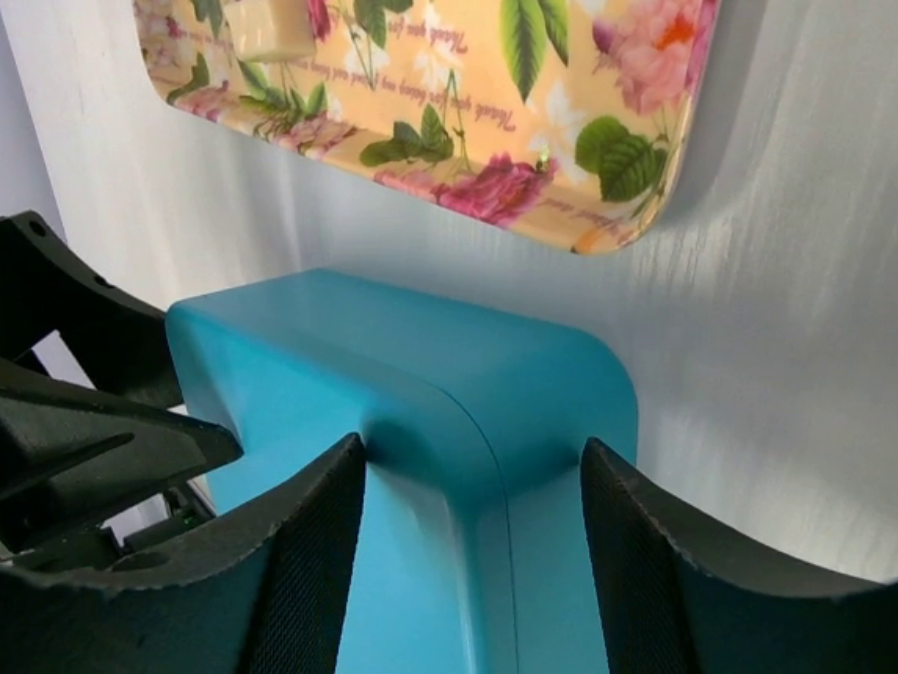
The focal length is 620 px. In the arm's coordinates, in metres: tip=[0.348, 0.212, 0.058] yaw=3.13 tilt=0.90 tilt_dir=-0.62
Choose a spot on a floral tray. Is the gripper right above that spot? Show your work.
Floral tray: at (530, 116)
Where the gripper would land: (473, 449)
Error right in the image ≈ -0.021 m (measured in the arm's xy plane; from this camera angle, the point appears right of the landing spot)
Error up in the image ≈ 0.074 m
Image right, in the arm's axes = (cos(yaw), sin(yaw)) = (cos(3.13), sin(3.13)) = (-1.000, 0.012)
Image up, in the arm's axes = (-sin(yaw), cos(yaw)) = (-0.012, -1.000)
Move = error right × image right + error up × image up = -0.021 × (-1.000, 0.012) + 0.074 × (-0.012, -1.000) = (0.020, -0.074) m
New position = tip + move = (0.348, 0.212) + (0.020, -0.074) = (0.368, 0.138) m
Length of the move = √(0.020² + (-0.074)²) = 0.077 m
Lined up (within 0.02 m)? 0.077 ≥ 0.02, so no
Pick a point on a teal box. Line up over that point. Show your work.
Teal box: at (474, 643)
Where the gripper would land: (473, 449)
Error right in the image ≈ 0.017 m
Error up in the image ≈ -0.038 m
Image right, in the arm's axes = (cos(yaw), sin(yaw)) = (cos(3.13), sin(3.13)) = (-1.000, 0.012)
Image up, in the arm's axes = (-sin(yaw), cos(yaw)) = (-0.012, -1.000)
Move = error right × image right + error up × image up = 0.017 × (-1.000, 0.012) + (-0.038) × (-0.012, -1.000) = (-0.017, 0.038) m
New position = tip + move = (0.348, 0.212) + (-0.017, 0.038) = (0.331, 0.250) m
Length of the move = √((-0.017)² + 0.038²) = 0.042 m
Lined up already (within 0.02 m)? 0.042 ≥ 0.02, so no
